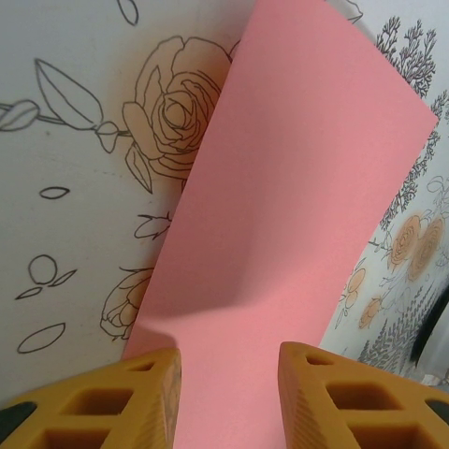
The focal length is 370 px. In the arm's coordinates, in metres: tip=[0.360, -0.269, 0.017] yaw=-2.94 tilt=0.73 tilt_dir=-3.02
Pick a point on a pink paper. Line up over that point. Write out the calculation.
Pink paper: pixel (316, 135)
Going straight down, the gripper lands at: (208, 344)
Offset right in the image ≈ 0.037 m
Offset up in the image ≈ 0.050 m
Image right, in the arm's axes = (cos(yaw), sin(yaw)) = (cos(-2.94), sin(-2.94)) = (-0.980, -0.200)
Image up, in the arm's axes = (-sin(yaw), cos(yaw)) = (0.200, -0.980)
Move = offset right × image right + offset up × image up = 0.037 × (-0.980, -0.200) + 0.050 × (0.200, -0.980) = (-0.026, -0.056) m
Goal = tip + move = (0.360, -0.269) + (-0.026, -0.056) = (0.334, -0.325) m
Length of the move = √((-0.026)² + (-0.056)²) = 0.062 m
Already lined up (within 0.02 m)? 0.062 ≥ 0.02, so no
